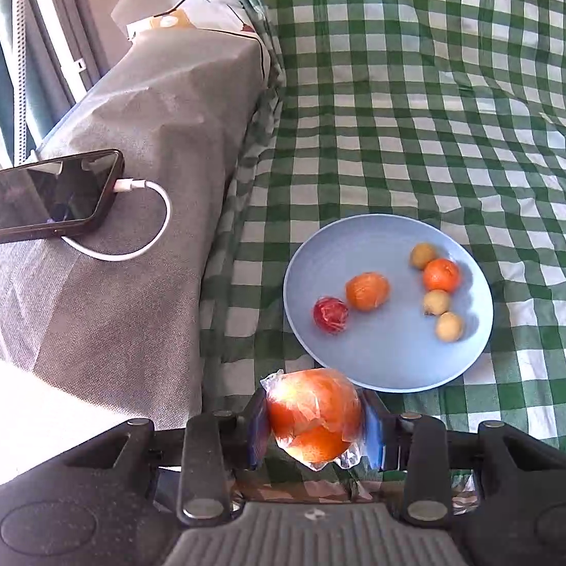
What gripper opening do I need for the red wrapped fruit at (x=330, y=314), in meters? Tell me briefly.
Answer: Approximately 0.031 meters.
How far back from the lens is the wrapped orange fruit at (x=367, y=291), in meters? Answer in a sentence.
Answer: I'd estimate 0.340 meters.
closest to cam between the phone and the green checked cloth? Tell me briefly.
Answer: Looks like the phone.
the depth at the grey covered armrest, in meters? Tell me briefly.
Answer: Depth: 0.226 meters.
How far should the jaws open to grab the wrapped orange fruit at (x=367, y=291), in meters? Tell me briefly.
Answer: Looks like 0.042 meters.
